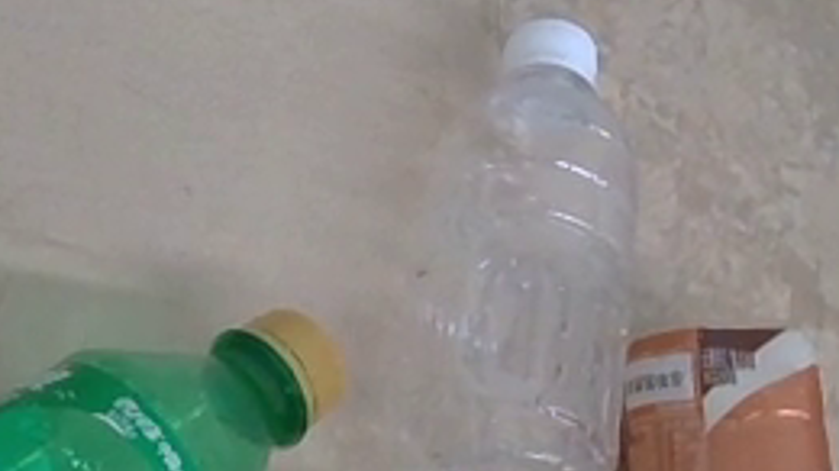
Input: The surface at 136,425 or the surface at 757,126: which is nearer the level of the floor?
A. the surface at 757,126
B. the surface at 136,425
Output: A. the surface at 757,126
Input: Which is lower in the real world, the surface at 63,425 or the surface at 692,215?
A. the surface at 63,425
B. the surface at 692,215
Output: B. the surface at 692,215
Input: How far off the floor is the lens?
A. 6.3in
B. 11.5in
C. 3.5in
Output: B. 11.5in
